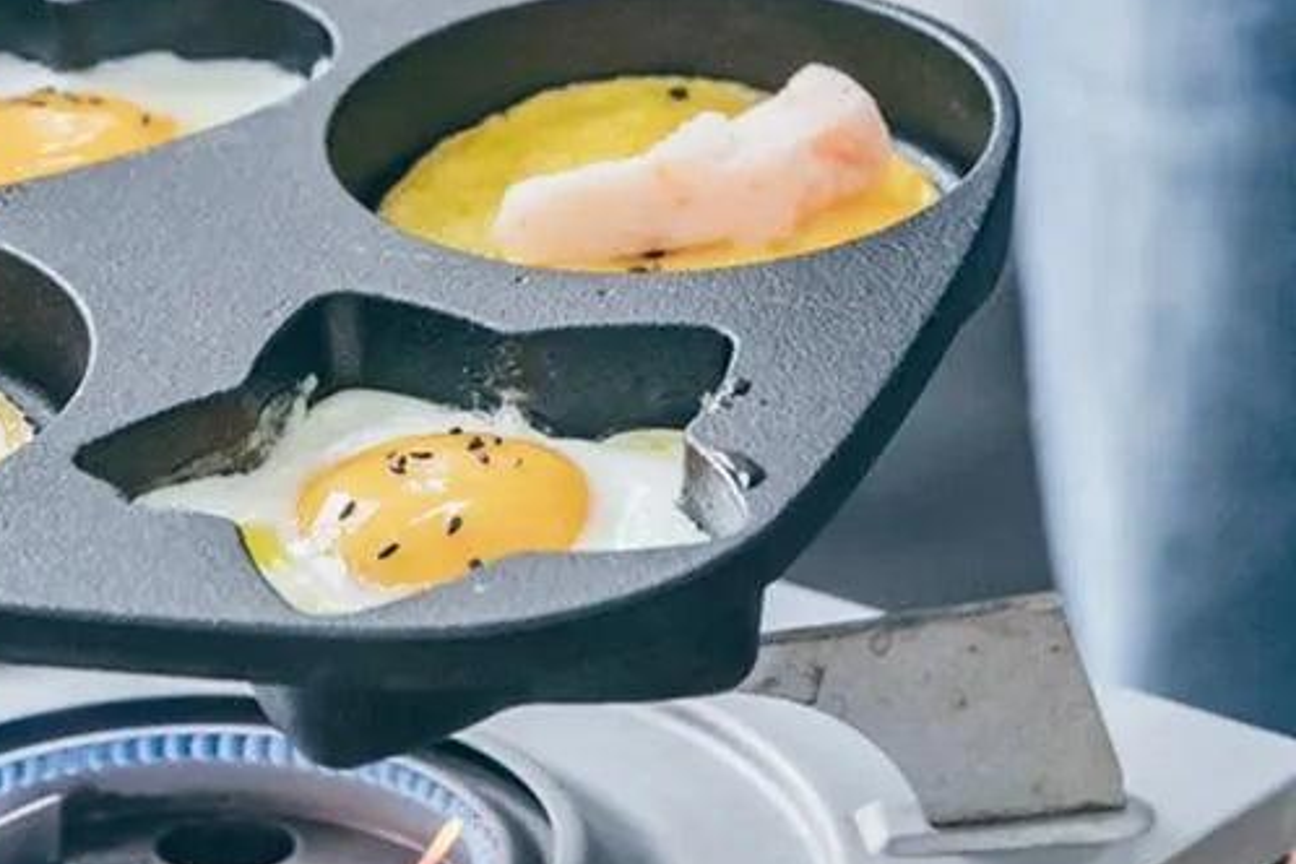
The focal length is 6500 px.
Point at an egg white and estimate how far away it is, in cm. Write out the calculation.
Location: (381, 417)
Edge pixels: (141, 500), (677, 480)
Span in the image = sqrt((677 - 141)**2 + (500 - 480)**2) = 536 px
Real span ~ 7.2 cm
Depth = focal length * real span / span in the image = 6500 * 7.2 / 536 = 87.3 cm
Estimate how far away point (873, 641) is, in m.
0.899
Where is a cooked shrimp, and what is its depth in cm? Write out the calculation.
Location: (709, 178)
Edge pixels: (495, 245), (886, 126)
Span in the image = sqrt((886 - 495)**2 + (245 - 126)**2) = 409 px
Real span ~ 5.7 cm
Depth = focal length * real span / span in the image = 6500 * 5.7 / 409 = 90.6 cm
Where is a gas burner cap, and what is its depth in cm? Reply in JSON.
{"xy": [162, 844], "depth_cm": 92.7}
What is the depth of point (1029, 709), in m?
0.899
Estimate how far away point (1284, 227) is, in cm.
117.4
